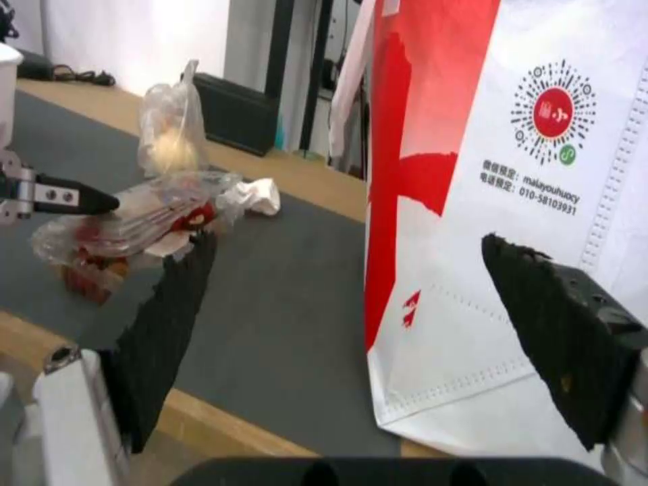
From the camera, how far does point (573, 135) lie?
192mm

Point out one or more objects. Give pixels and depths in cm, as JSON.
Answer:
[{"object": "tray", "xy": [129, 222], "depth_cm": 29.8}]

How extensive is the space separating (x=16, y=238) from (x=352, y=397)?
0.338 metres

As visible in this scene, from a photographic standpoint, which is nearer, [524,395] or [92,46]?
[524,395]

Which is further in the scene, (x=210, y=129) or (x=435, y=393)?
(x=210, y=129)

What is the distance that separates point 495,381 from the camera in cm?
22.7

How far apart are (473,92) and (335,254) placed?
28.8 cm

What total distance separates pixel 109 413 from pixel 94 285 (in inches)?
10.23

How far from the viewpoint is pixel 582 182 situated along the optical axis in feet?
0.636

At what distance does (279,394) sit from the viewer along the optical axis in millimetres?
260

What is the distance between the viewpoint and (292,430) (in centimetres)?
23.9

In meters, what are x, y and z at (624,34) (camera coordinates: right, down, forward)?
(0.166, -0.086, 0.181)

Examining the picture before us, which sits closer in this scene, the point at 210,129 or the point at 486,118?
the point at 486,118

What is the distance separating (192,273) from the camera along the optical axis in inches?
4.10

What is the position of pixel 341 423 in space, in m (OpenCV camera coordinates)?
(0.012, 0.106, 0.255)

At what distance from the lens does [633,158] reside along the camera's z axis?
0.614 feet

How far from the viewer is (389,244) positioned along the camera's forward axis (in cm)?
25.7

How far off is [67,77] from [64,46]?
0.667 feet
